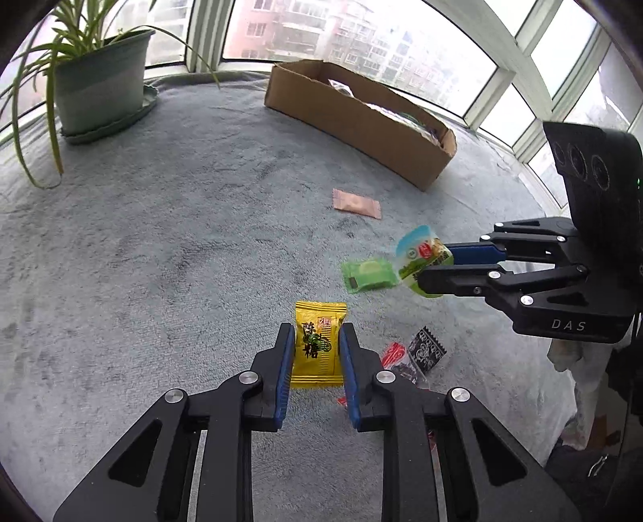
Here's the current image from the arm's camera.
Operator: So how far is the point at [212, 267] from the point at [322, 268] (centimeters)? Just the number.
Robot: 8
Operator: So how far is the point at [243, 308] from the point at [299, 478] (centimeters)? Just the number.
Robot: 11
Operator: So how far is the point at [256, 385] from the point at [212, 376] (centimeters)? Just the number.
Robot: 6
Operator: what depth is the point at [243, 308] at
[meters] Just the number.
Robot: 0.14
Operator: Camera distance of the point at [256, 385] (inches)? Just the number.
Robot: 3
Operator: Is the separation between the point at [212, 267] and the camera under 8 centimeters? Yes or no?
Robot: No.
